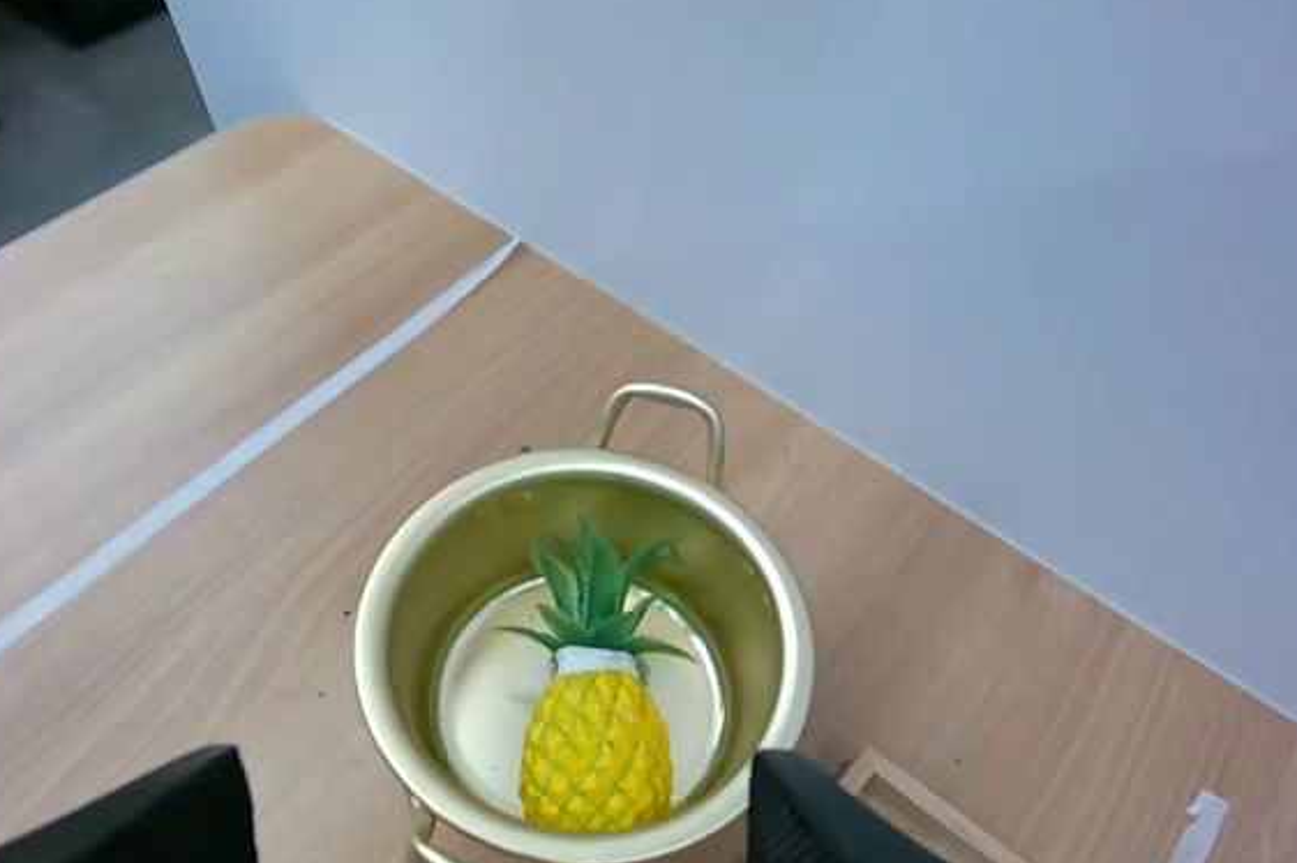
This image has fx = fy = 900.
<question>Tell me how wide the gold pot near (448, 686) is. Answer in m.</question>
<answer>0.163 metres.</answer>
<question>checking depth order, the looped handle near (658, 393) or the pineapple near (598, 755) nearer the camera?</question>
<answer>The pineapple.</answer>
<question>The gold pot near (448, 686) is how far from the camera (m)?</question>
<answer>0.379 metres.</answer>
